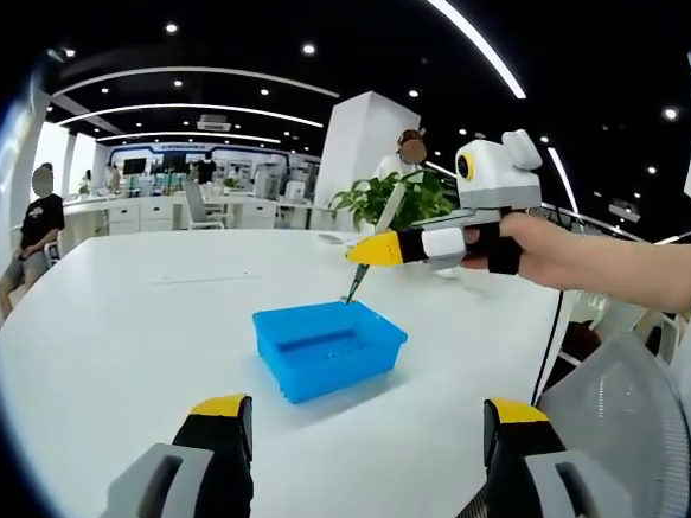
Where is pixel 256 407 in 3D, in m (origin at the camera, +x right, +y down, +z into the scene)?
(-0.097, 0.151, 0.216)

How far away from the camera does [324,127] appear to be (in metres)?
4.74

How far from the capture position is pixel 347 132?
317.0 cm

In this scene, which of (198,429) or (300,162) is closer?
(198,429)

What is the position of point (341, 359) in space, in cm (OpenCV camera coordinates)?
(-0.5, 10.5, 24.7)

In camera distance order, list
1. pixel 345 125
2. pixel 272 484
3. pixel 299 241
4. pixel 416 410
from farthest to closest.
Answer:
pixel 345 125, pixel 299 241, pixel 416 410, pixel 272 484

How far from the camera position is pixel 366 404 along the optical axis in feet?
0.81

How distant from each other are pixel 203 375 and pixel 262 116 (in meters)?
5.52

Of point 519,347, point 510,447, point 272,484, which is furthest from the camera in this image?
point 519,347

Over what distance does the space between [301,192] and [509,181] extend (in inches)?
148.68

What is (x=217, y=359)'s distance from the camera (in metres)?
0.27

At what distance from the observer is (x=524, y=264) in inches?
7.59

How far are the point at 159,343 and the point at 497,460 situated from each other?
0.39 metres

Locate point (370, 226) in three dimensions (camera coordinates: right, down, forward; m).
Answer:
(0.083, -0.107, 0.833)

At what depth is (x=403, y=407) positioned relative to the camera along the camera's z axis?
24.5cm

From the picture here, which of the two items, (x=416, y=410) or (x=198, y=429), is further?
(x=416, y=410)

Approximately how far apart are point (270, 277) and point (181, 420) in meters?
0.42

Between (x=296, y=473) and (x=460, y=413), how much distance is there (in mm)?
200

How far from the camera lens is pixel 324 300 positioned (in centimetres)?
49.8

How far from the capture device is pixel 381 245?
204 mm

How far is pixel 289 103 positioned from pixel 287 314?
4.86 metres

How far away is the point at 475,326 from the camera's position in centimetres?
47.5
